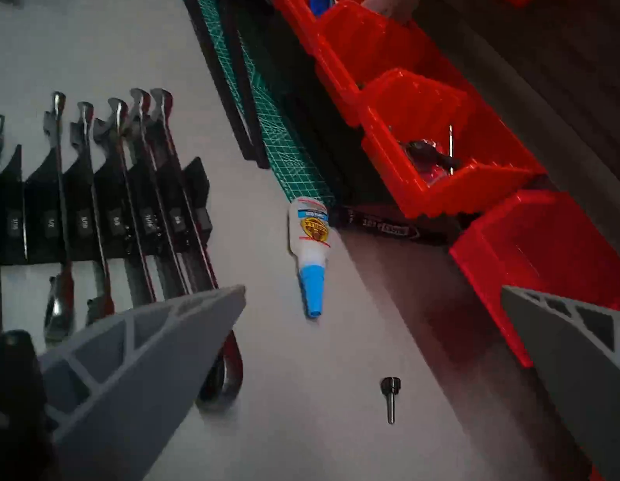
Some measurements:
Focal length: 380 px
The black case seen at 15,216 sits 19.9 cm from the camera.
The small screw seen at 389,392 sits 28.2 cm from the camera.
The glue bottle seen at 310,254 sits 30.7 cm from the camera.
